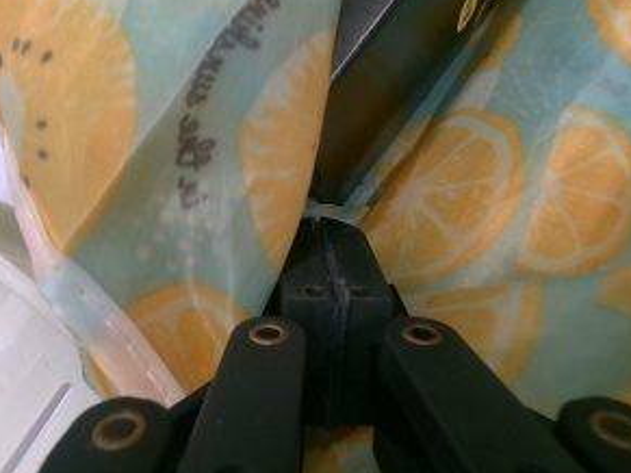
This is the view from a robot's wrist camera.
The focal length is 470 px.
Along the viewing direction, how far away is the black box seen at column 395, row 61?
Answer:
Close to 11.1 centimeters.
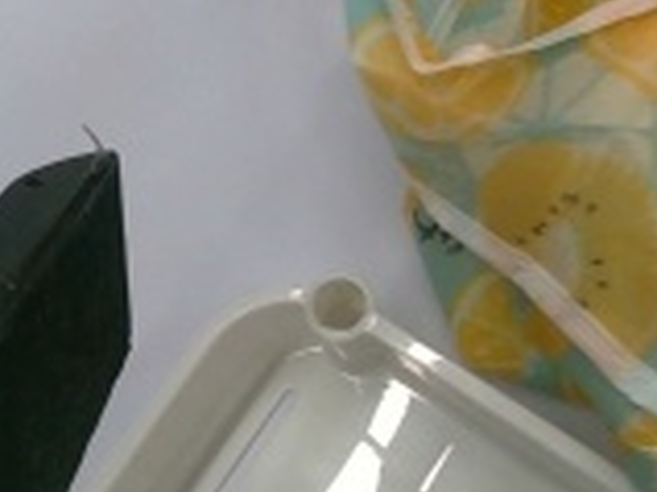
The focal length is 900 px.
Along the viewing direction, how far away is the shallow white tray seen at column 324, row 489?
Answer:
Close to 23.4 centimeters.
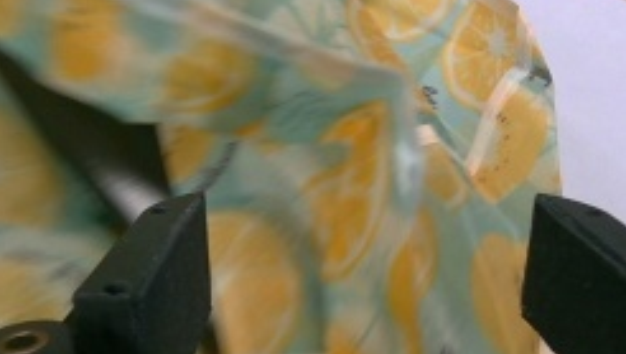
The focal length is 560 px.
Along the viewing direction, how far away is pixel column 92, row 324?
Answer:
Close to 6.5 centimeters.
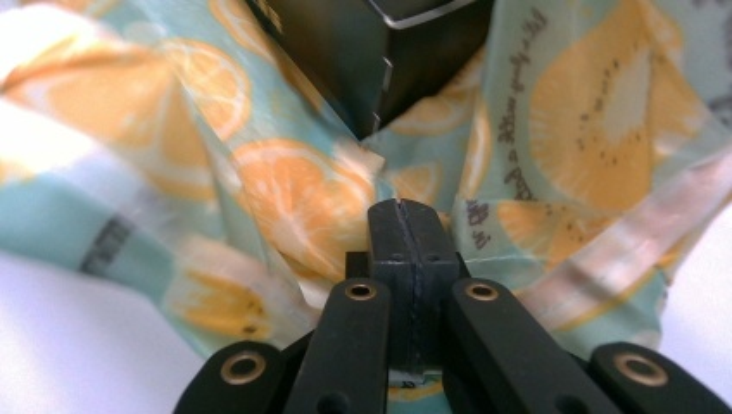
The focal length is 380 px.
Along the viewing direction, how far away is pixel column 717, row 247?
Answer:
Close to 12.1 centimeters.
